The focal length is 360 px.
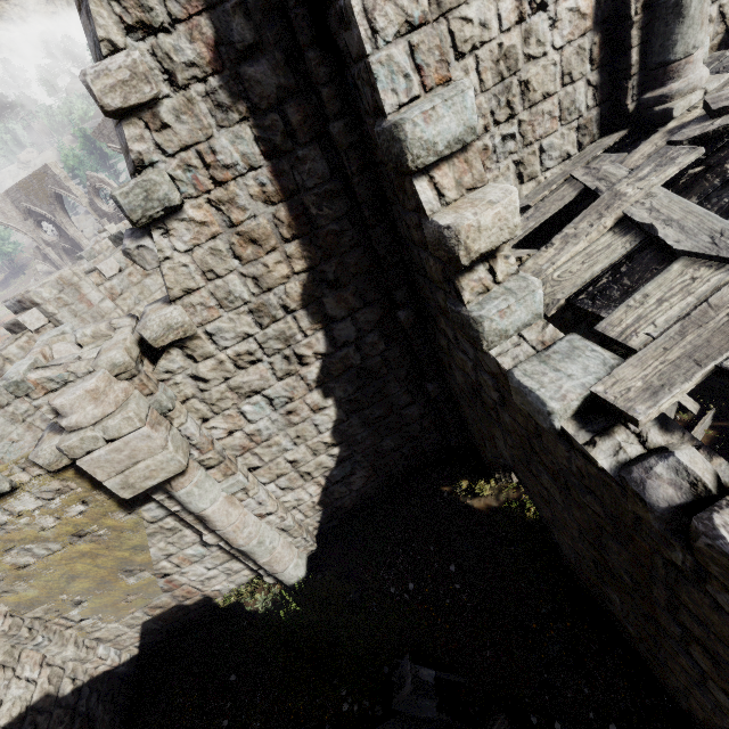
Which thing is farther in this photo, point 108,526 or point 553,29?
point 108,526

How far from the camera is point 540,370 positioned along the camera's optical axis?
3.55 m

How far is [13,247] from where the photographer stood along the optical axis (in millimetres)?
58281

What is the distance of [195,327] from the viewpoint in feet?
16.7

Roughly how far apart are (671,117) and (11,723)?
13.9m

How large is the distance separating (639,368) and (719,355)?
50 cm

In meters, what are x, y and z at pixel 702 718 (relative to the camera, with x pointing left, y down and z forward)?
(-3.63, 3.80, 3.92)

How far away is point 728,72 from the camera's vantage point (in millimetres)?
5125

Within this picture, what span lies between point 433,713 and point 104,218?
39.9 meters

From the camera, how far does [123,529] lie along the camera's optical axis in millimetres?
6469

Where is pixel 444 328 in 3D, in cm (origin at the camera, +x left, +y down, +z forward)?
(-112, -50, 507)

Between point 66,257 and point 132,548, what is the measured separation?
40054 millimetres

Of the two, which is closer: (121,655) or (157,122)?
(157,122)

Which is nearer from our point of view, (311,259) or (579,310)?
(579,310)

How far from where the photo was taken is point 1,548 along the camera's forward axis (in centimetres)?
592

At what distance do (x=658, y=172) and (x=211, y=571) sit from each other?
396 inches

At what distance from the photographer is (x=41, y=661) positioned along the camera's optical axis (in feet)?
22.6

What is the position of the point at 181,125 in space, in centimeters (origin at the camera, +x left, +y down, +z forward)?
(204, -267, 407)

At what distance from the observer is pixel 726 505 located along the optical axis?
2.28 meters

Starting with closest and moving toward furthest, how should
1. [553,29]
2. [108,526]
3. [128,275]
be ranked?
[553,29] < [108,526] < [128,275]

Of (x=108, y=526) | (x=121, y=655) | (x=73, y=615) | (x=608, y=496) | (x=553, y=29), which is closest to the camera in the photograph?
(x=608, y=496)

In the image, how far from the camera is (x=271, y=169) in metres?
4.55

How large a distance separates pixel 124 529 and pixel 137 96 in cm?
659
